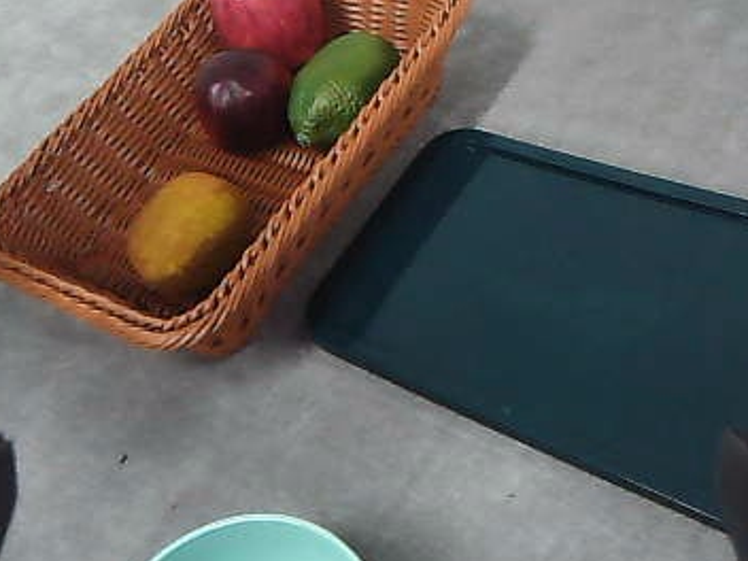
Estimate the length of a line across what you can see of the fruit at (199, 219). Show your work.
True size ≈ 6.9 cm
Edge pixels: (147, 287), (228, 183)
Size in the image = √((228 − 147)² + (287 − 183)²) = 132 px
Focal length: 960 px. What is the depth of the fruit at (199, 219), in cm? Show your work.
Depth = focal length × true size ÷ size in the image = 960 × 6.9 ÷ 132 = 50.2 cm
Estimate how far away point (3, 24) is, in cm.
79.3
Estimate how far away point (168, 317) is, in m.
0.511
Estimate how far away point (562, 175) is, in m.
0.521
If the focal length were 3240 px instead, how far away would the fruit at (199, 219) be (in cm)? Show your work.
Depth = focal length × true size ÷ size in the image = 3240 × 6.9 ÷ 132 = 169.4 cm
